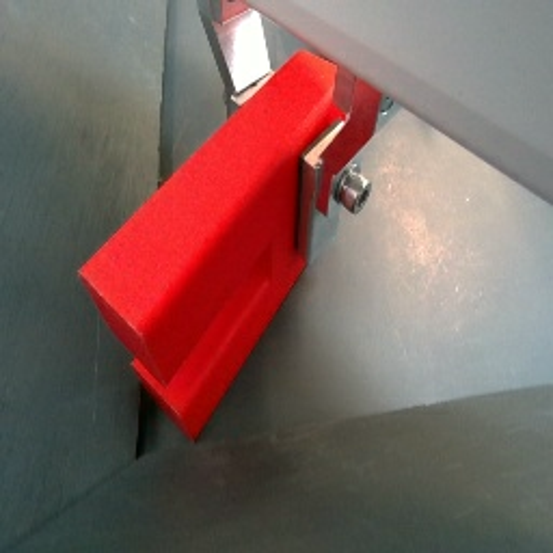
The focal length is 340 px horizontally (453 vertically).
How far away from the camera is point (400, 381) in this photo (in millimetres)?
140

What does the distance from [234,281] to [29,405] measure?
6.6 centimetres

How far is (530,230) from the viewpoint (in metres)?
0.182

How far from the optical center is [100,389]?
4.43 inches

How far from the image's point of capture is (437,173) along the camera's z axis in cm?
20.3

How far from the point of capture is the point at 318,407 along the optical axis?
0.134 m

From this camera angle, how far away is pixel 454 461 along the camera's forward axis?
94 millimetres

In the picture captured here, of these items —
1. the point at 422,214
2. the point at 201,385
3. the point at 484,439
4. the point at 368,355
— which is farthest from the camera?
the point at 422,214

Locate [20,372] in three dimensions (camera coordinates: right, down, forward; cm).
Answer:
(-7.2, 2.1, 9.7)

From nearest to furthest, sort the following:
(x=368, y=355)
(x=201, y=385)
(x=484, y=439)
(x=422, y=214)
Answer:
1. (x=484, y=439)
2. (x=201, y=385)
3. (x=368, y=355)
4. (x=422, y=214)

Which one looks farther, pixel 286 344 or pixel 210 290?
pixel 286 344

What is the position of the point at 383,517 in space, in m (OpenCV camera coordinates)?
(0.026, 0.041, 0.077)

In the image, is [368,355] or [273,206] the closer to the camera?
[273,206]

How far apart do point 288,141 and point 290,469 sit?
0.264 feet

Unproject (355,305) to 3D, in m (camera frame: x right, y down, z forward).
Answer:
(0.040, 0.010, 0.157)

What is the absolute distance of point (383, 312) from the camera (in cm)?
15.6

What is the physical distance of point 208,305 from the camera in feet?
0.354

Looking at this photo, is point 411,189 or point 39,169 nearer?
point 39,169

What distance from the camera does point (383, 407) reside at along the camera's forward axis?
0.134m

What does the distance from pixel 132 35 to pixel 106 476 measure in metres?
0.201

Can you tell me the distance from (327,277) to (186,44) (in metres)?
0.200

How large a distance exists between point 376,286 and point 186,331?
0.322 ft

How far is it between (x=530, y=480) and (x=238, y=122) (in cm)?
11.7
